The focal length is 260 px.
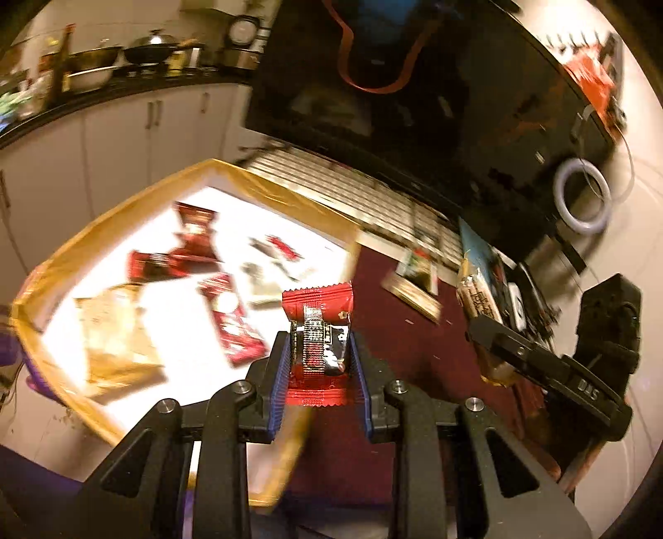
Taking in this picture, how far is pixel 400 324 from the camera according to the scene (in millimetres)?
284

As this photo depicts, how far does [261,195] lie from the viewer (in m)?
0.332

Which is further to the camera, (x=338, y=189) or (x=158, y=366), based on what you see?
(x=338, y=189)

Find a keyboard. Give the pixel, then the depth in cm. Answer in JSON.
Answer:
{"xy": [332, 182], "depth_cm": 40.6}

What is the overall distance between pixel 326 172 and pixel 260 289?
266 mm

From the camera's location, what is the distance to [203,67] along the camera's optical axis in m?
1.223

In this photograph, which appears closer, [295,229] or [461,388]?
[461,388]

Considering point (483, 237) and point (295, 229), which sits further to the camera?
point (483, 237)

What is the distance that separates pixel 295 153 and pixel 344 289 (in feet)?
1.204

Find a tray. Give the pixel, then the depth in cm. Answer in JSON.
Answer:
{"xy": [265, 188], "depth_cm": 32.7}

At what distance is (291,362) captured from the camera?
0.116 metres

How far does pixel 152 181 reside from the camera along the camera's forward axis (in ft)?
3.351

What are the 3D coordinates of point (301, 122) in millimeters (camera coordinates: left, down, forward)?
(34, -277, 412)

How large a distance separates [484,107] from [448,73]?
0.279 ft

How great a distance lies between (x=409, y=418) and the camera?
6.4cm

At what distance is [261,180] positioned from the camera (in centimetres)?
32.3

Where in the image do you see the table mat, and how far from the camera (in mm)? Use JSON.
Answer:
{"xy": [385, 298], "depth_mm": 307}

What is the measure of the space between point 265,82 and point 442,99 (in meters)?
0.310

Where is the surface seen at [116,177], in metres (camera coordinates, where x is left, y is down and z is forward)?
(0.848, -0.400, 0.762)

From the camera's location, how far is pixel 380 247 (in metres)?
0.383

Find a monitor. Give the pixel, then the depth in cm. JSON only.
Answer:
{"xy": [414, 95], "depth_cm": 33.0}
